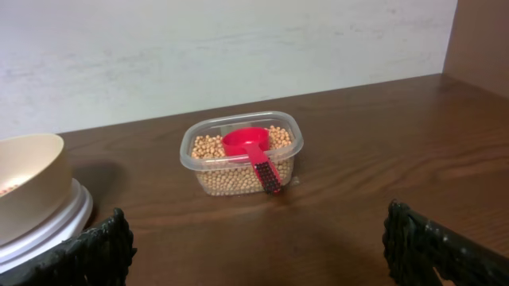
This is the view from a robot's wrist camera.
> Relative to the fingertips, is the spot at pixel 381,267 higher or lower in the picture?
lower
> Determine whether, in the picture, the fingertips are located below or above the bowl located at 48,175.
below
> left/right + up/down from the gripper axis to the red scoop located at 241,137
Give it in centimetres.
1.7 cm left, 7.7 cm down
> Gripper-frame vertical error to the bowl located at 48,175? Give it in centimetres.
7.9 cm down
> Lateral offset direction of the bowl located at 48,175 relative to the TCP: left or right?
left
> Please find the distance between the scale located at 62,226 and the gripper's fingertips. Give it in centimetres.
approximately 31.4 cm
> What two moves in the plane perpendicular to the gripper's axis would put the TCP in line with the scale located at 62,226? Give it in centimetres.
22.6 cm left, 14.6 cm down
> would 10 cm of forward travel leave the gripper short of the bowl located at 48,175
yes
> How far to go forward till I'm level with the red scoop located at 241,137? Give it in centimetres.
approximately 26.7 cm
